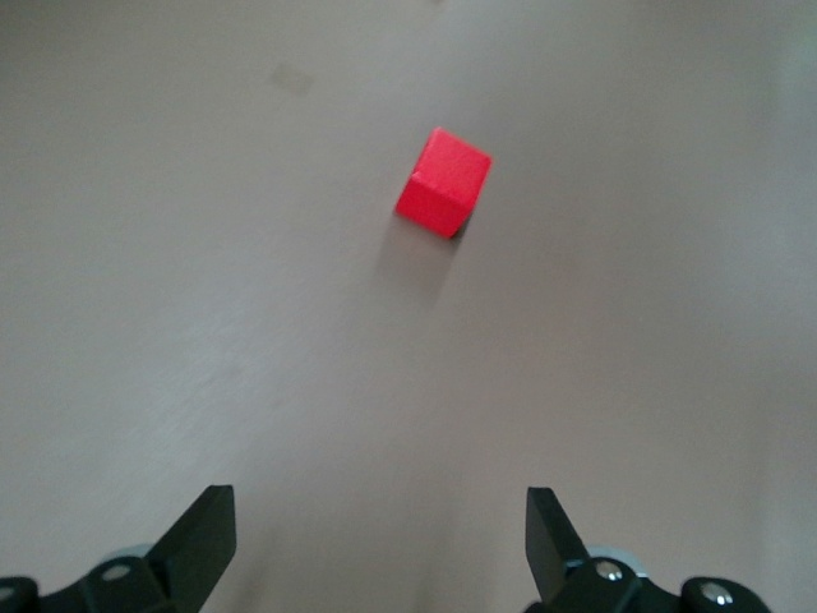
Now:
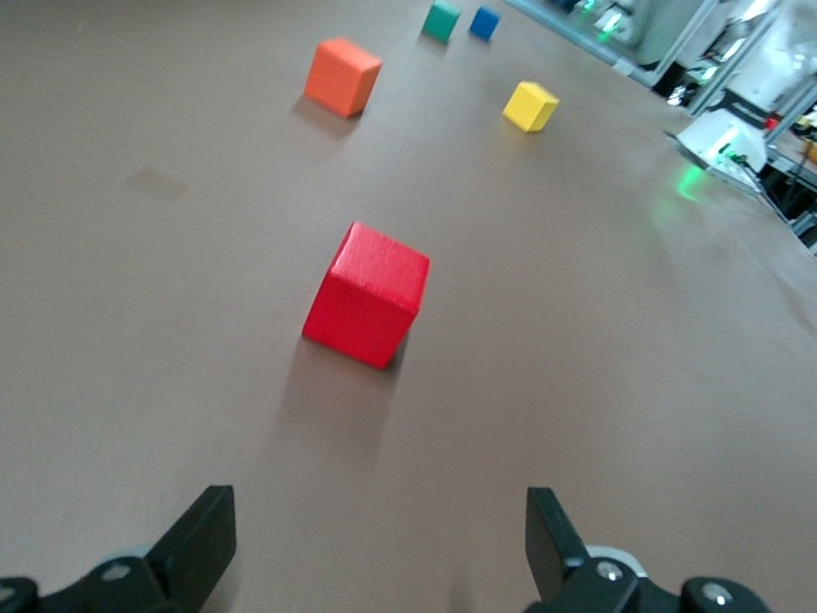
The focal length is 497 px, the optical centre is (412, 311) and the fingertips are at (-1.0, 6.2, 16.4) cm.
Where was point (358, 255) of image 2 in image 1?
[434, 160]
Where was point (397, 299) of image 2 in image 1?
[459, 197]
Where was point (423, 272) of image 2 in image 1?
[483, 172]
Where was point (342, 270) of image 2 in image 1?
[421, 173]
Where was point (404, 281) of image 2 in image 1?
[466, 182]
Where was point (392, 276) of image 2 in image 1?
[457, 178]
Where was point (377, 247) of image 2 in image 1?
[449, 152]
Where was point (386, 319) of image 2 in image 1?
[450, 209]
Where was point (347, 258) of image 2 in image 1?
[426, 163]
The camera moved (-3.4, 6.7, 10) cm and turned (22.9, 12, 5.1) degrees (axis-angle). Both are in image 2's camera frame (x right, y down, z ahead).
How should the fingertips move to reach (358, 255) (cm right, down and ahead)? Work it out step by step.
Same point in image 1: (434, 160)
Lens distortion: small
With the camera's turn undone = (434, 160) rotated by (-22.9, -12, -5.1) degrees = (325, 366)
Parallax in y = 366 - 255 = 111 px
Pixels from centre = 366 - 311 = 55 px
Depth = (focal length · move down - pixels from centre · move ahead) / parallax = (497 · 6.7 - 55 · 10) / 111 = (3329.9 - 550) / 111 = 2779.9 / 111 = 25.0 cm
Right of the camera = (x - centre x) · depth / focal length = (358 - 412) · 25.0 / 497 = -2.7 cm
Down from the camera = (y - centre y) · depth / focal length = (255 - 311) · 25.0 / 497 = -2.8 cm
Offset = (right, down, depth) - fingertips = (-2.7, -2.8, 25.0) - (-1.0, 6.2, 16.4) = (-1.7, -9.0, 8.6) cm
Would closing now pinch that exact spot? no
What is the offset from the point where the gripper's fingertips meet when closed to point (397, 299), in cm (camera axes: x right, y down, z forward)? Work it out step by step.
Same point in image 1: (459, 197)
Lens distortion: small
With the camera's turn undone = (459, 197) rotated by (-22.9, -12, -5.1) degrees = (352, 400)
Parallax in y = 400 - 299 = 101 px
Pixels from centre = 400 - 311 = 89 px
Depth = (focal length · move down - pixels from centre · move ahead) / parallax = (497 · 6.7 - 89 · 10) / 101 = (3329.9 - 890) / 101 = 2439.9 / 101 = 24.2 cm
Right of the camera = (x - centre x) · depth / focal length = (397 - 412) · 24.2 / 497 = -0.7 cm
Down from the camera = (y - centre y) · depth / focal length = (299 - 311) · 24.2 / 497 = -0.6 cm
Offset = (right, down, depth) - fingertips = (-0.7, -0.6, 24.2) - (-1.0, 6.2, 16.4) = (0.3, -6.8, 7.8) cm
Would closing now pinch that exact spot? no
